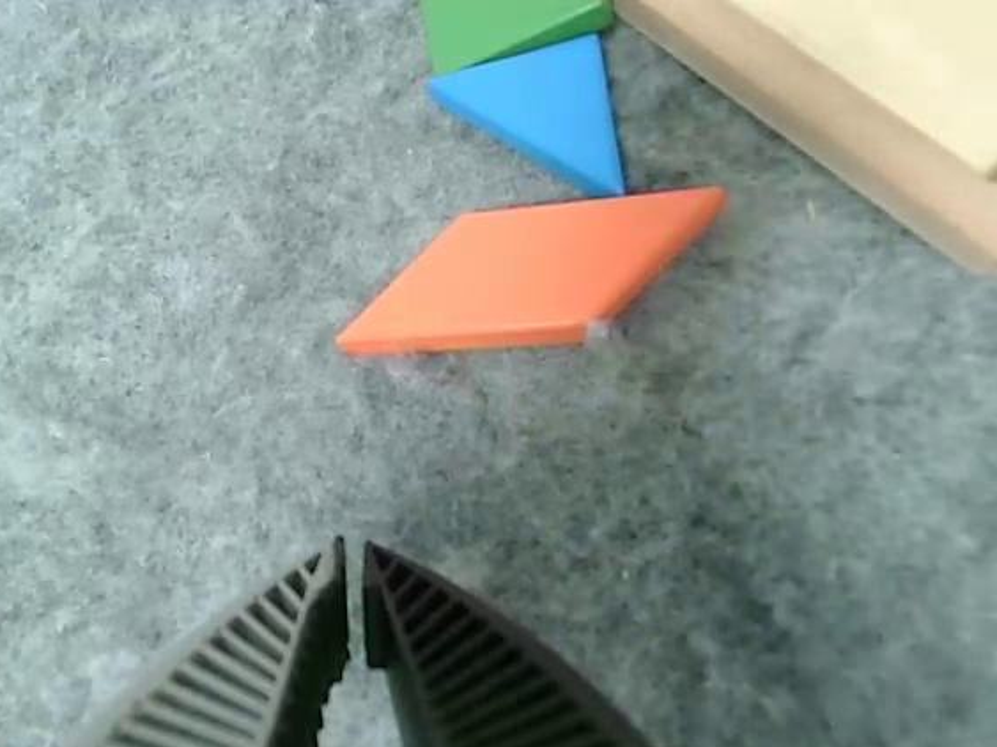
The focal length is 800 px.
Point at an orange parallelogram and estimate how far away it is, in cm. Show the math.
Location: (528, 275)
Opposite edges: (525, 208), (540, 344)
Span in pixels = sqrt((540 - 525)^2 + (344 - 208)^2) = 137 px
Actual span ≈ 2.4 cm
Depth = focal length * actual span / span in pixels = 800 * 2.4 / 137 = 14.0 cm
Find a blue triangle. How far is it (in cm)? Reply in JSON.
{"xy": [541, 101], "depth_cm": 13.9}
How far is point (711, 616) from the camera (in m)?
0.12
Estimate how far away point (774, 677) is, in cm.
12.2
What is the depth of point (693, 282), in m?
0.13
